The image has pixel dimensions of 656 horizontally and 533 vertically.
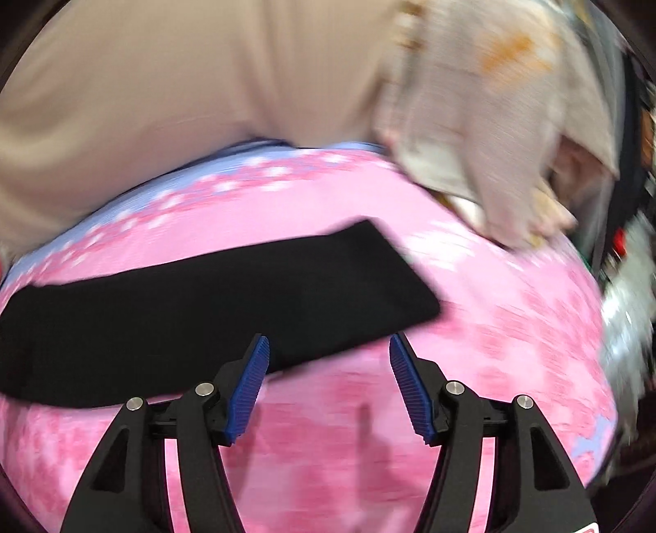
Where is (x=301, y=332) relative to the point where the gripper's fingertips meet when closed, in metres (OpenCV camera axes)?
(-0.026, 0.012, 0.080)

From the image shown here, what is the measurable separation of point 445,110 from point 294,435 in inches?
17.66

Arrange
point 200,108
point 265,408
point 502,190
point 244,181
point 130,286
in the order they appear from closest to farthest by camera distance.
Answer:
point 265,408
point 130,286
point 502,190
point 200,108
point 244,181

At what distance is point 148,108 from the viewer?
0.891ft

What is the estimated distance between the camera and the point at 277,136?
44.6 cm

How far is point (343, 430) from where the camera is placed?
149 mm

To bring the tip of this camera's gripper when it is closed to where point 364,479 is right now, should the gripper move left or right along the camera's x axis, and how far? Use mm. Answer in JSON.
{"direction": "right", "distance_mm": 20}

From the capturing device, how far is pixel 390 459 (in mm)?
131

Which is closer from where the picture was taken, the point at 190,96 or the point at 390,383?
the point at 390,383

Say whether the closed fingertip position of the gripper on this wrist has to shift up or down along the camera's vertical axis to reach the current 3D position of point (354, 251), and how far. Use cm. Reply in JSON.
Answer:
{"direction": "up", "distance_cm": 6.1}

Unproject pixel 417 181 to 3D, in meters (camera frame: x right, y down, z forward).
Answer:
(0.148, -0.158, 0.399)

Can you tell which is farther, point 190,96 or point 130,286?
point 190,96

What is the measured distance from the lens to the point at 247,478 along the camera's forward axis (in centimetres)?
12.1

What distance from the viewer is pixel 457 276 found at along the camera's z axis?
0.847 ft

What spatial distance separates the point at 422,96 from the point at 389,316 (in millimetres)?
370

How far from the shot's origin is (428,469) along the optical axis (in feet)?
0.40

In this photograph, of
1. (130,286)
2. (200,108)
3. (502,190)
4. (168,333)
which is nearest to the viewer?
(168,333)

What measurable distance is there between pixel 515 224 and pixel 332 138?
1.188 ft

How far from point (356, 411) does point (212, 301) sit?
0.17 metres

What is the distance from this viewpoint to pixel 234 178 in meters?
0.44

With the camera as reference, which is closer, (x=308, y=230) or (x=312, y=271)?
(x=312, y=271)

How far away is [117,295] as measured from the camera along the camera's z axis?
0.23 meters

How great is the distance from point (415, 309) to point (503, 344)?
9.5cm

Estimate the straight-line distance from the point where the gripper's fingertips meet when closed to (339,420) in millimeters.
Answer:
69

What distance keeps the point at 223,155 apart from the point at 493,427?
1.876 feet

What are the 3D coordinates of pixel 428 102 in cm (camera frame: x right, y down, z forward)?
(16.2, -28.5, 32.9)

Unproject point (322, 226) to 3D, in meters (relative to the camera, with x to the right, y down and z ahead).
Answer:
(-0.011, -0.062, 0.327)
